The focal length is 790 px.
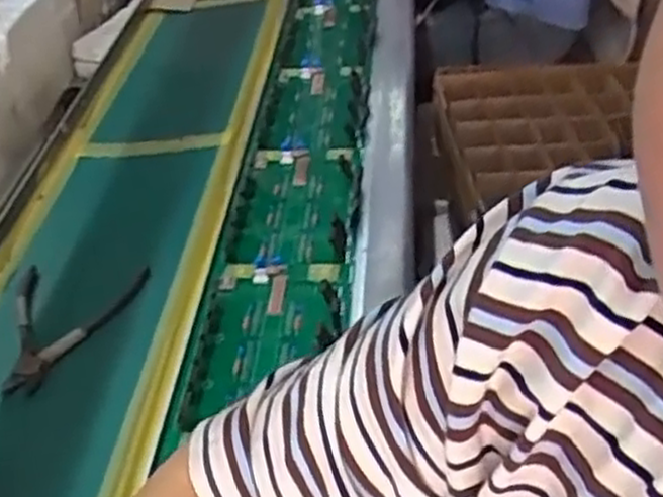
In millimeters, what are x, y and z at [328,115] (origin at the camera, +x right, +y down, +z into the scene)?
(-3, -142, 846)

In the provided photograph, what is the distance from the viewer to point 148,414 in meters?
0.544

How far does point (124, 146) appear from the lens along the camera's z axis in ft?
2.675

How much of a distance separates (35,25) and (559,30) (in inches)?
35.93

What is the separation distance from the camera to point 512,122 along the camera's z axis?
2.720 feet

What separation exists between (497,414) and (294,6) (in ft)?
2.891

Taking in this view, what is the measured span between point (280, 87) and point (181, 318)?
0.377 meters

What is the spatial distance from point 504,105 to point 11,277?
52.8 centimetres

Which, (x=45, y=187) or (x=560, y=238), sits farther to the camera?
(x=45, y=187)

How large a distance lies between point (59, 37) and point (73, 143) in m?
0.306

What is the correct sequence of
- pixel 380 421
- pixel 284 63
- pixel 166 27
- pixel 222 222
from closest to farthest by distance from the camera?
1. pixel 380 421
2. pixel 222 222
3. pixel 284 63
4. pixel 166 27

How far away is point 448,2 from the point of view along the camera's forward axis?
138.5 cm

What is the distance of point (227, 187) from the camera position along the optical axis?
736 millimetres

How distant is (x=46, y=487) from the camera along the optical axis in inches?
20.00

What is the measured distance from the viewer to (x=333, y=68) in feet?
3.067

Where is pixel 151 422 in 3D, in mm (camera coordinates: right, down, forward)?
(-124, 120, 538)

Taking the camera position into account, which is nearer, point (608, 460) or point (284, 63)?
point (608, 460)

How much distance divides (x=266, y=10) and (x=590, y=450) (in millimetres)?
904

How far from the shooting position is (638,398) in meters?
0.247

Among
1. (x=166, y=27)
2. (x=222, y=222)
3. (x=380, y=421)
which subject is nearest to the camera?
(x=380, y=421)

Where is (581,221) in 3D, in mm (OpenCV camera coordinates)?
(80, -9, 258)

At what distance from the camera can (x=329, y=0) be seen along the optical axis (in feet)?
3.556

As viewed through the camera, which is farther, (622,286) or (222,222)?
(222,222)
